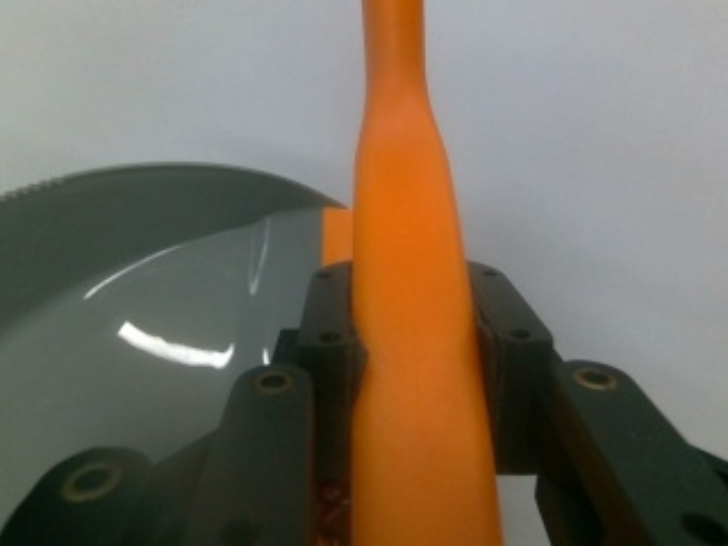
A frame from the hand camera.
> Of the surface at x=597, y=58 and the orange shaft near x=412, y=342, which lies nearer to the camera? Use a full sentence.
For the surface at x=597, y=58 versus the orange shaft near x=412, y=342, closer to the camera is the orange shaft near x=412, y=342.
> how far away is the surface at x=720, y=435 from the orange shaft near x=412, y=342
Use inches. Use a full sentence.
The surface at x=720, y=435 lies at a distance from the orange shaft near x=412, y=342 of about 4.5 inches.
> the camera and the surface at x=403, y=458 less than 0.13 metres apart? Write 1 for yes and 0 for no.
1
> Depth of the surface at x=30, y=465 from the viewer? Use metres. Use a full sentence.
The camera sees the surface at x=30, y=465 at a depth of 0.133 metres.
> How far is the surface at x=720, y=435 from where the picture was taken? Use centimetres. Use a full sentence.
The camera sees the surface at x=720, y=435 at a depth of 14.2 centimetres.
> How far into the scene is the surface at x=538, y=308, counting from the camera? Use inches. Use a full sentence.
From the viewpoint of this photo, the surface at x=538, y=308 is 6.5 inches away.
